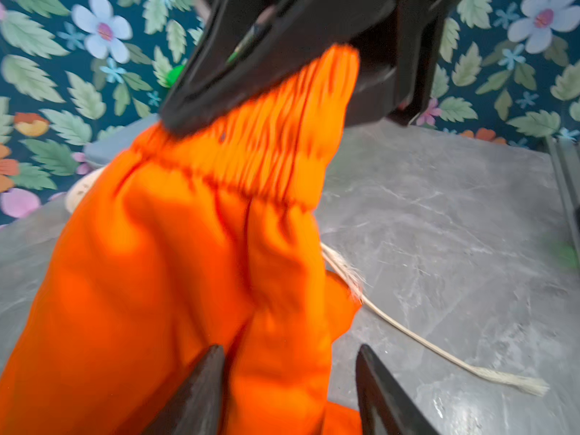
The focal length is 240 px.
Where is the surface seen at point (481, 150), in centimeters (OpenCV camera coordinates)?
(36.7, -12.0, 46.5)

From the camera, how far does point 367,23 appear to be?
72 millimetres

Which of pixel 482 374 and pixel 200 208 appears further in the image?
pixel 482 374

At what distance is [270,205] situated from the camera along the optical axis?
7.6 cm

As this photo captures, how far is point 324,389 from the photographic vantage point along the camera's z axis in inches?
3.13

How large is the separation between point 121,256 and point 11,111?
0.473 meters

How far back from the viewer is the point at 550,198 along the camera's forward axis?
36.8 cm

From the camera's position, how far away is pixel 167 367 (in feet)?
0.307

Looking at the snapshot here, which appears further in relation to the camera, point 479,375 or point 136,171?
point 479,375

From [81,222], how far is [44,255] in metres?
0.346

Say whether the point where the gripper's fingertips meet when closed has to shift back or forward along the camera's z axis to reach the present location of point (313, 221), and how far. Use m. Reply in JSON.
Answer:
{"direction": "back", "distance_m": 0.018}

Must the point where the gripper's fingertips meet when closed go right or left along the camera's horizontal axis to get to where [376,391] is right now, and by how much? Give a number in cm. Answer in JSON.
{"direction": "right", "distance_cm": 2.6}

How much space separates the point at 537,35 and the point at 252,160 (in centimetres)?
63.3

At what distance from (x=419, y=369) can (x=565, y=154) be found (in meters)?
0.502

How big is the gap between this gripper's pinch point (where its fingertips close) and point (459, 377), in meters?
0.212

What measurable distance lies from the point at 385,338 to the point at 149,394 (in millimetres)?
215

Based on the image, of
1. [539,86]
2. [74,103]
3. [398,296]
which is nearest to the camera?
[398,296]

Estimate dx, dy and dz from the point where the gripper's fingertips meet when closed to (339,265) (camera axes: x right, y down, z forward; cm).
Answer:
(6.0, 0.3, 20.4)

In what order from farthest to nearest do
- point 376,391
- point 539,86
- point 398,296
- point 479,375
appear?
point 539,86, point 398,296, point 479,375, point 376,391

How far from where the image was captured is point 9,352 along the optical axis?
23.9 centimetres

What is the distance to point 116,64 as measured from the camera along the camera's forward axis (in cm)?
45.3

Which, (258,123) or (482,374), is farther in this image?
(482,374)

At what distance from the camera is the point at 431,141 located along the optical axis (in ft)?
1.617

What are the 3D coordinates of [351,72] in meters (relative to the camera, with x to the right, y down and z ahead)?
(0.019, -0.042, 0.077)

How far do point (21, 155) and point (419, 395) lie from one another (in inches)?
23.91

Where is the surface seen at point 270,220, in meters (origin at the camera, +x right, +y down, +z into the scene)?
(-0.006, 0.001, 0.075)

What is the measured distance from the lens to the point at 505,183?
0.396 meters
